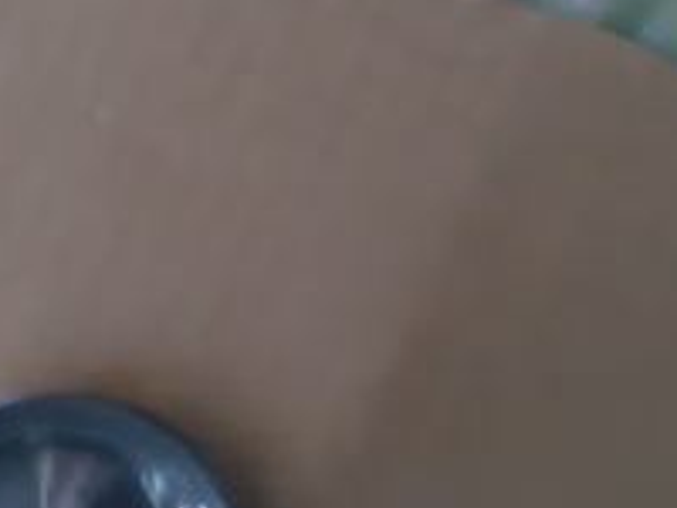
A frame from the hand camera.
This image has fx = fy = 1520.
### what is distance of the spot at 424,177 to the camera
30.4 cm, roughly.

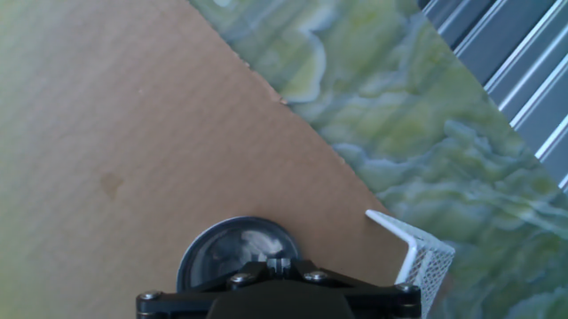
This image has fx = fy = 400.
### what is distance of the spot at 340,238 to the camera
27.2 cm, roughly.

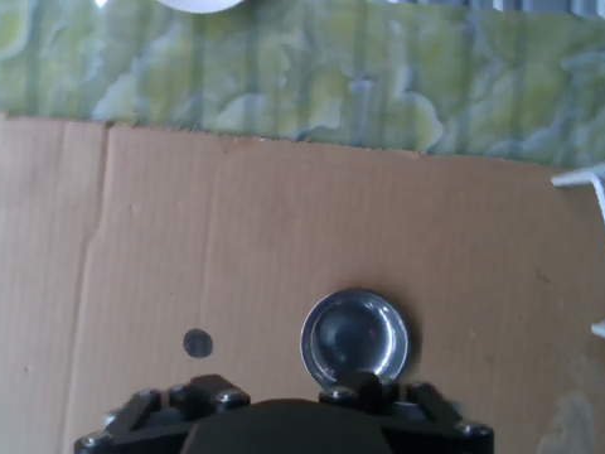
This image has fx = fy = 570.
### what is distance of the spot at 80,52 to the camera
40.3 cm, roughly.

